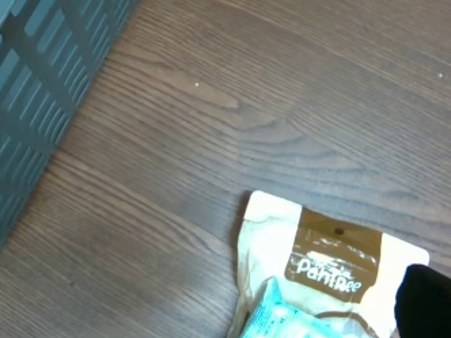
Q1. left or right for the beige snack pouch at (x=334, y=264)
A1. Right.

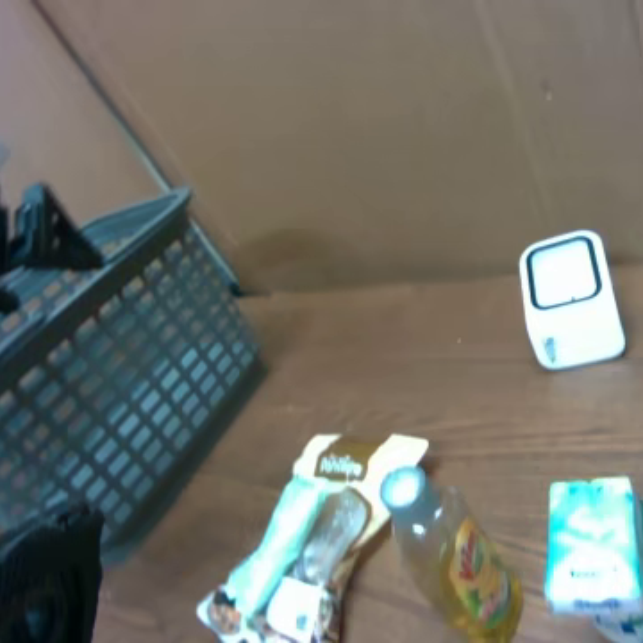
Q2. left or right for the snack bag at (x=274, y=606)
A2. Left.

